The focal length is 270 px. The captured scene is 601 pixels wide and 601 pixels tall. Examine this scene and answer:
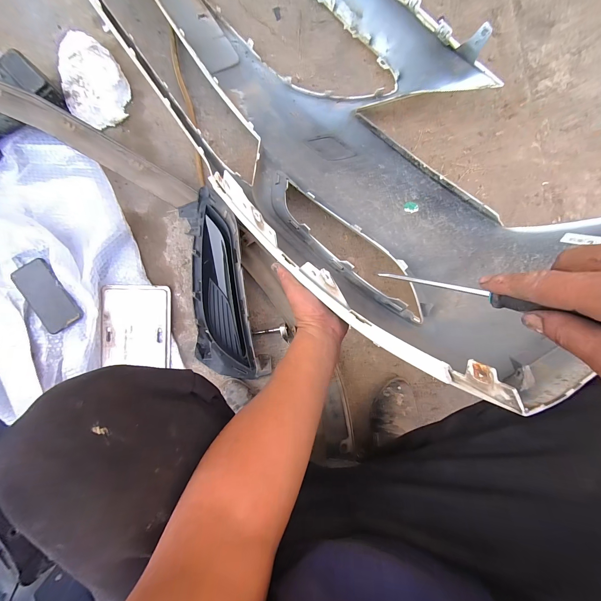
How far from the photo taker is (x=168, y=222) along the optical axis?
63.4 cm

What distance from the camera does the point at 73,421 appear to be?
0.204m

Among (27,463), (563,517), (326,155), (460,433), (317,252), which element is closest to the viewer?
(27,463)

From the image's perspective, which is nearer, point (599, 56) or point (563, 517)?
point (563, 517)

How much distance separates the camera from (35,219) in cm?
60.7

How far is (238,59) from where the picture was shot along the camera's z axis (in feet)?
2.092

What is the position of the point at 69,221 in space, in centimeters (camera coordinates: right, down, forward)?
(-50.6, -17.3, 59.6)

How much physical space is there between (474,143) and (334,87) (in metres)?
0.367

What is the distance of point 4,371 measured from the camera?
1.969ft

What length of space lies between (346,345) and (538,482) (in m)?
0.418

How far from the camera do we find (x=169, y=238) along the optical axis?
63.5cm

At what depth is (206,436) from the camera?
27.7 centimetres

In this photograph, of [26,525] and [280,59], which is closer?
[26,525]

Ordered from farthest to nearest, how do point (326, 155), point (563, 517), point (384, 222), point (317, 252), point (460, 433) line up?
point (326, 155) > point (384, 222) > point (317, 252) > point (460, 433) > point (563, 517)

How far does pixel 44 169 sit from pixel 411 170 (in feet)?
2.663

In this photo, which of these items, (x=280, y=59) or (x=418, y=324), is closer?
(x=418, y=324)

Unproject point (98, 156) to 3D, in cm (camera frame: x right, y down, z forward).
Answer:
(-43.3, -30.9, 58.2)

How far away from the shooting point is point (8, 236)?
572 mm

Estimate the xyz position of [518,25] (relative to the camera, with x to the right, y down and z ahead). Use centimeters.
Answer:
(54.1, -68.4, 67.5)

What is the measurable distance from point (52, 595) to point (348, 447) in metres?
0.529

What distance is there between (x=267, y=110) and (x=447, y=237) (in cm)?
49.6

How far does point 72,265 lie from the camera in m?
0.592

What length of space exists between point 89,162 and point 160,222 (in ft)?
0.646
